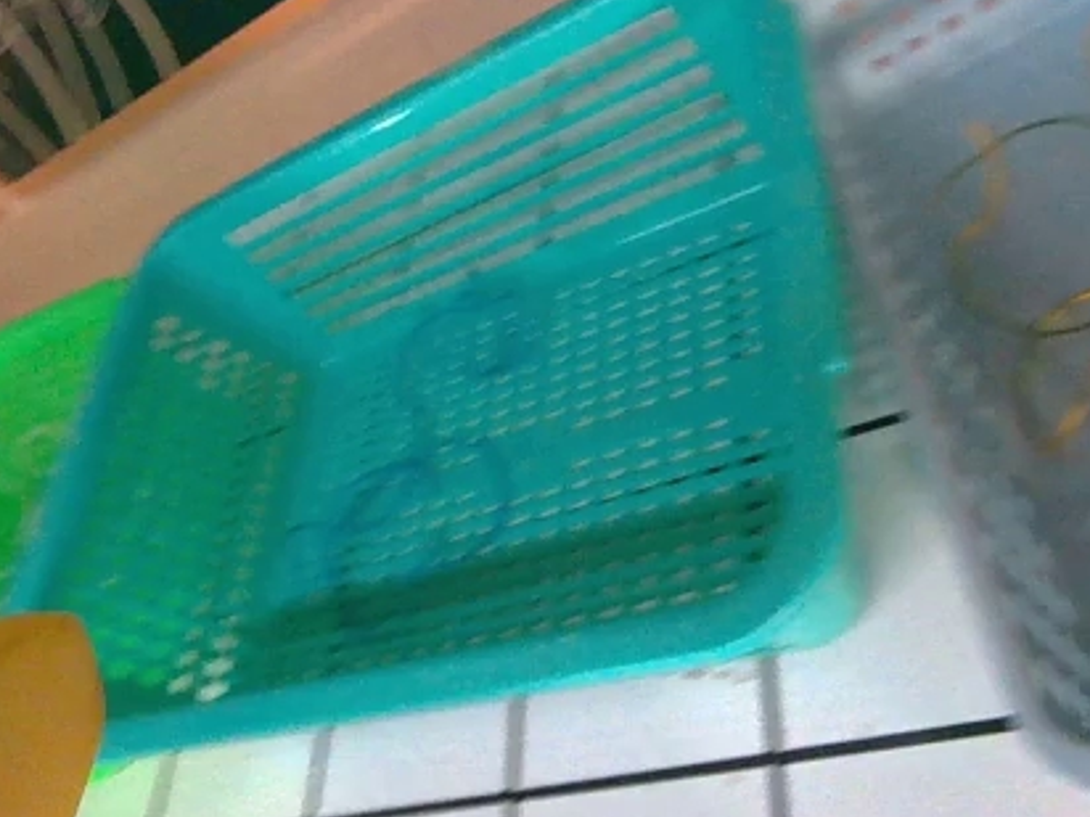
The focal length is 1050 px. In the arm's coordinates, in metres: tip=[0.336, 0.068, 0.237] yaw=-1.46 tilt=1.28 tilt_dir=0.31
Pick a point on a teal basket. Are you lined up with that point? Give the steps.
Teal basket: pixel (461, 413)
Where the gripper would land if lowered straight down: below the picture
Gap right in the picture ≈ -0.216 m
Gap up in the picture ≈ 0.243 m
Picture right, in the arm's axes = (cos(yaw), sin(yaw)) = (cos(-1.46), sin(-1.46)) = (0.111, -0.994)
Picture up, in the arm's axes = (-sin(yaw), cos(yaw)) = (0.994, 0.111)
Move = gap right × picture right + gap up × picture up = -0.216 × (0.111, -0.994) + 0.243 × (0.994, 0.111) = (0.218, 0.242) m
Target = tip + move = (0.336, 0.068) + (0.218, 0.242) = (0.554, 0.310) m
Distance to move = √(0.218² + 0.242²) = 0.326 m
Lined up (within 0.02 m)? 0.326 ≥ 0.02, so no
